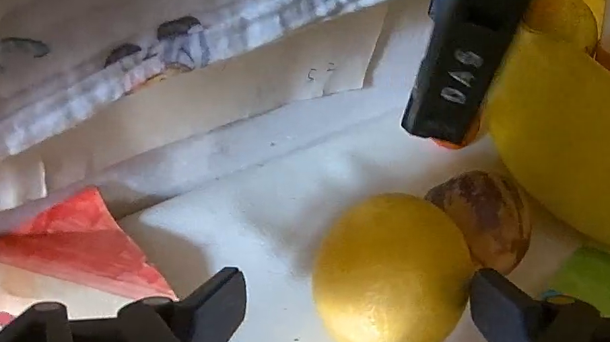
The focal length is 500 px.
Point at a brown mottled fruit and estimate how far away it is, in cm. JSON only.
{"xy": [486, 221], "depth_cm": 18.9}
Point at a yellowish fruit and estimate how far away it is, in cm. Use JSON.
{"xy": [560, 16], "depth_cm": 23.6}
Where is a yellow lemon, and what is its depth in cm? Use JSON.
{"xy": [392, 278], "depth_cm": 14.9}
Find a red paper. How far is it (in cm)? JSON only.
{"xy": [65, 248], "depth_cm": 16.2}
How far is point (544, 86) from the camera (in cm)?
21.6
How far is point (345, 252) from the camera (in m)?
0.158
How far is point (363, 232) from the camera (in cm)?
16.1
